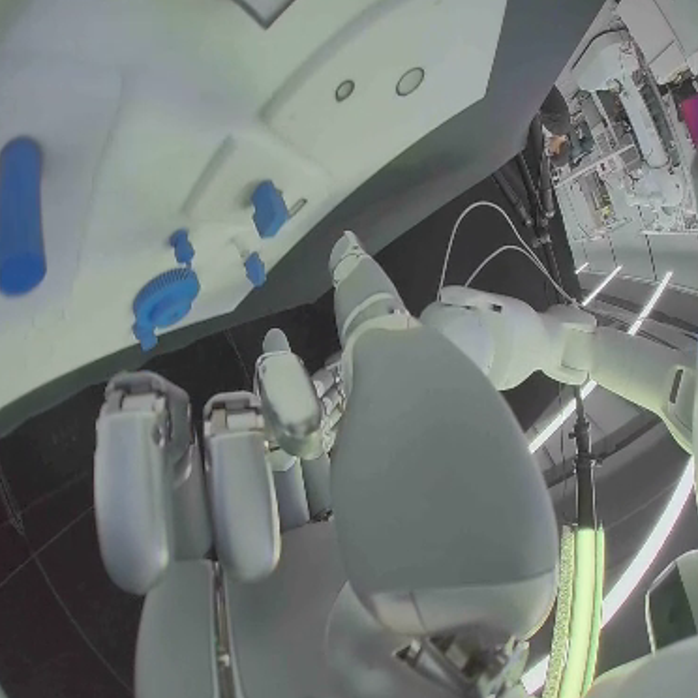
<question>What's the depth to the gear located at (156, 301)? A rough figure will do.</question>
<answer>Approximately 17 centimeters.</answer>
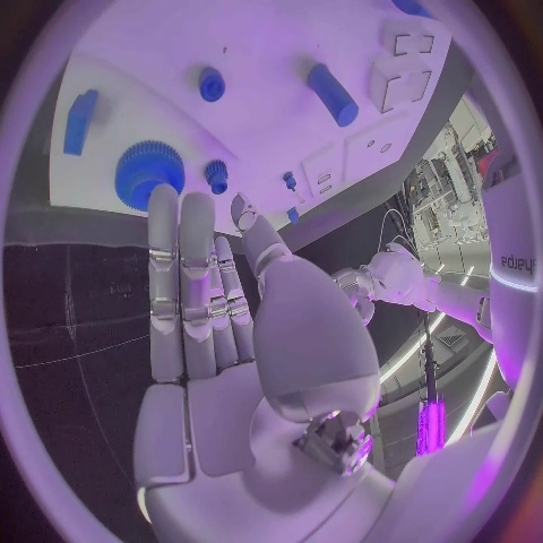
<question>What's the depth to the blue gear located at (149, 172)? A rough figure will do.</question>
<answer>Approximately 8 centimeters.</answer>
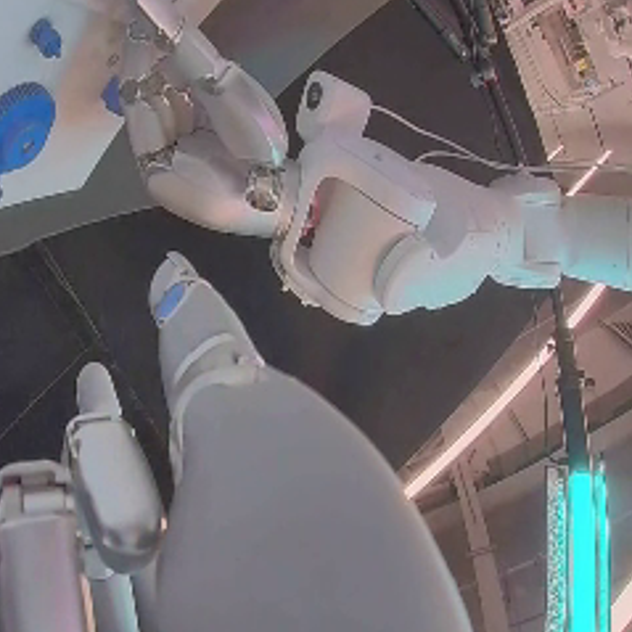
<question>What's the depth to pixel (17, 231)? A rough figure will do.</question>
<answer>Approximately 29 centimeters.</answer>
